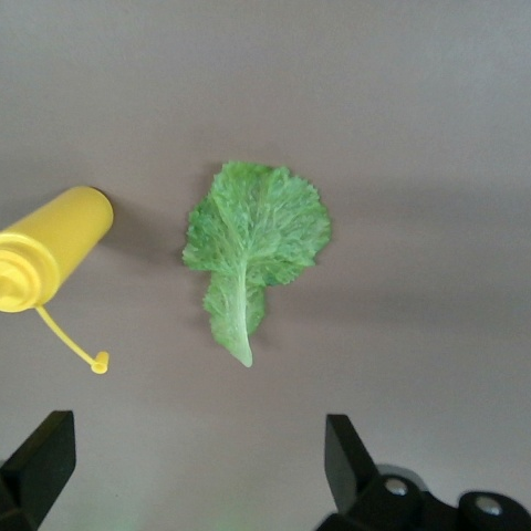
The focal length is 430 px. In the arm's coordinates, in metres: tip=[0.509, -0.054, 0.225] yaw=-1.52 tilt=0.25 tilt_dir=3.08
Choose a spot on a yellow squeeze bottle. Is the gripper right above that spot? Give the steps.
Yellow squeeze bottle: at (21, 266)
Spot straight below the gripper: (223, 248)
Gap right in the image ~ -0.104 m
Gap up in the image ~ 0.033 m (as if seen from straight overhead; perspective puts the point's pixel below the landing spot)
Image right, in the arm's axes = (cos(yaw), sin(yaw)) = (cos(-1.52), sin(-1.52)) = (0.051, -0.999)
Image up, in the arm's axes = (-sin(yaw), cos(yaw)) = (0.999, 0.051)
Move = gap right * image right + gap up * image up = -0.104 * (0.051, -0.999) + 0.033 * (0.999, 0.051) = (0.028, 0.106) m
Target = tip + move = (0.509, -0.054) + (0.028, 0.106) = (0.537, 0.052) m
Length of the move = sqrt(0.028**2 + 0.106**2) = 0.110 m
Lined up (within 0.02 m)? 0.110 >= 0.02, so no
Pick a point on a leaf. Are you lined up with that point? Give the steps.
Leaf: at (259, 229)
Spot straight below the gripper: (223, 248)
Gap right in the image ~ 0.030 m
Gap up in the image ~ 0.018 m
Image right, in the arm's axes = (cos(yaw), sin(yaw)) = (cos(-1.52), sin(-1.52)) = (0.051, -0.999)
Image up, in the arm's axes = (-sin(yaw), cos(yaw)) = (0.999, 0.051)
Move = gap right * image right + gap up * image up = 0.030 * (0.051, -0.999) + 0.018 * (0.999, 0.051) = (0.020, -0.029) m
Target = tip + move = (0.509, -0.054) + (0.020, -0.029) = (0.529, -0.083) m
Length of the move = sqrt(0.020**2 + (-0.029)**2) = 0.035 m
Lined up (within 0.02 m)? 0.035 >= 0.02, so no
